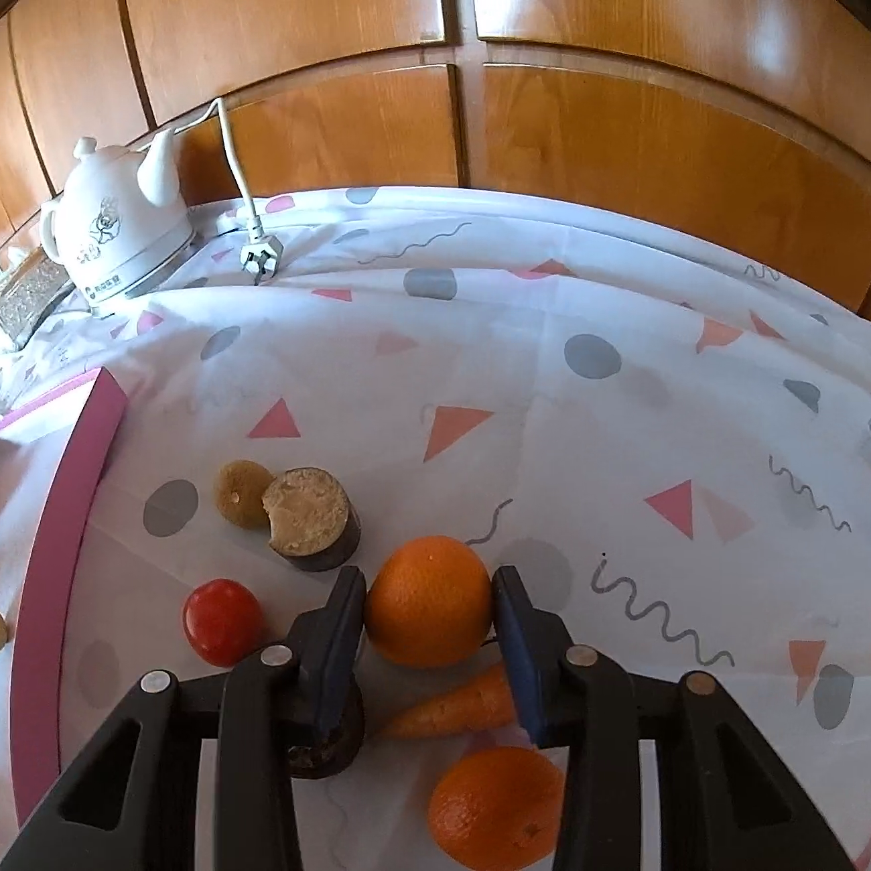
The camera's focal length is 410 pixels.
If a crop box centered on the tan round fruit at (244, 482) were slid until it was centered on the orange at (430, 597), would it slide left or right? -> right
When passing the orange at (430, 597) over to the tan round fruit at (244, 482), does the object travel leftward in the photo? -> yes
